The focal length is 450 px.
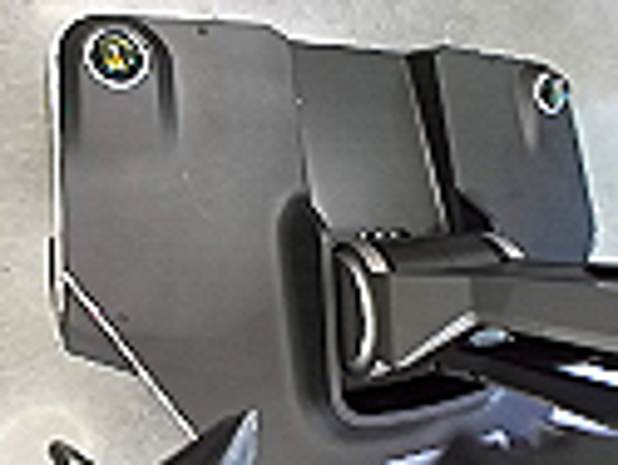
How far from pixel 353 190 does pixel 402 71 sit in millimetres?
197

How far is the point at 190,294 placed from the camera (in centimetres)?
41.6

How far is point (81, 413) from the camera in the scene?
670 millimetres

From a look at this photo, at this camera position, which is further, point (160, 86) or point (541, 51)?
point (541, 51)

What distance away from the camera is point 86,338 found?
428mm

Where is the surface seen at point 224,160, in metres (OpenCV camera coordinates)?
(-0.083, -0.071, 0.446)

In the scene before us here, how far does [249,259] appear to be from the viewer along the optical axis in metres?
0.43

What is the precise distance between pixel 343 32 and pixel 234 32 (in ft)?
1.38

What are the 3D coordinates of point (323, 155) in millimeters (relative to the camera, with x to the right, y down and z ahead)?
(17, -89, 522)

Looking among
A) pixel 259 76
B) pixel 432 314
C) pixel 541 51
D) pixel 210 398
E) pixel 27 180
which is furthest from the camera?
pixel 541 51

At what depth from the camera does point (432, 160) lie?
22.34 inches

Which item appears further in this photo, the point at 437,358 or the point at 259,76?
the point at 259,76

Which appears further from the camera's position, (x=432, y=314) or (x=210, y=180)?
(x=210, y=180)

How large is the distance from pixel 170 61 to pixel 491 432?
1.691 ft

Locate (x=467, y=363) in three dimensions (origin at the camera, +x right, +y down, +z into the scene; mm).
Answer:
(113, 94, 319)

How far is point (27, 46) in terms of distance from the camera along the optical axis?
2.119ft

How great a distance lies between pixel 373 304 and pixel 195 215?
18.6 cm

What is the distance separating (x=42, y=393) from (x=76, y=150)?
43.4 centimetres

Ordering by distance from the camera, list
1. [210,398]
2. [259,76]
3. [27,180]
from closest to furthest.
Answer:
[210,398] → [259,76] → [27,180]

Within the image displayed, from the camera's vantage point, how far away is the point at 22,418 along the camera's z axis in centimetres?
64.5

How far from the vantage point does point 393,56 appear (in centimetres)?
60.3

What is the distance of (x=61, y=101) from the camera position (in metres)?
0.40

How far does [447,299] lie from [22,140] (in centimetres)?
63.2
